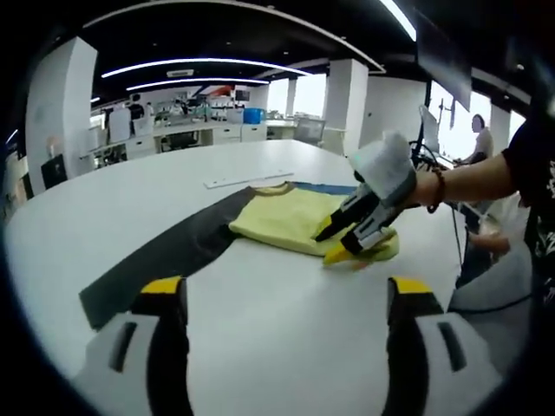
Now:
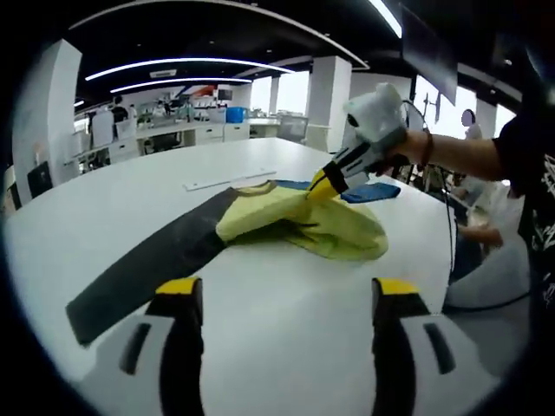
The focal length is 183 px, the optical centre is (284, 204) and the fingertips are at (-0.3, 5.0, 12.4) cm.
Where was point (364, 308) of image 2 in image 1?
[378, 307]
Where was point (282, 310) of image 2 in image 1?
[293, 305]
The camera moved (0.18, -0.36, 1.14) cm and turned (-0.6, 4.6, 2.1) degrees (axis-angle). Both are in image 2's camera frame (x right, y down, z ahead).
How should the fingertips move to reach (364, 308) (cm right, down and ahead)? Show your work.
Match in image 1: (378, 307)
Lens distortion: too large to triangulate
Depth by eye ≈ 19.5 cm
Right of the camera ≈ 10.4 cm
Down from the camera ≈ 13.5 cm
From the fingertips = (right, down, depth) − fingertips = (10.4, 13.5, 19.5) − (-0.3, 5.0, 12.4) = (10.7, 8.5, 7.1) cm
Between the fingers? no
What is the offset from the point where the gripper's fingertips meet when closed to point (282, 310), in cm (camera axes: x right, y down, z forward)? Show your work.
Match in image 1: (293, 305)
Lens distortion: too large to triangulate
Depth by eye ≈ 19.2 cm
Right of the camera ≈ -0.3 cm
Down from the camera ≈ 12.6 cm
From the fingertips = (right, down, depth) − fingertips = (-0.3, 12.6, 19.2) − (-0.3, 5.0, 12.4) = (0.0, 7.6, 6.8) cm
Between the fingers? no
